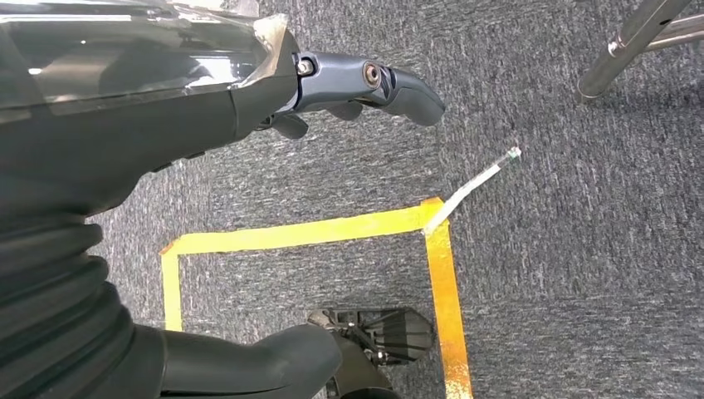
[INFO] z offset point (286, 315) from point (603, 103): 9 cm
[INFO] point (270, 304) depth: 64 cm
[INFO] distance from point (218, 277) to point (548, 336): 56 cm
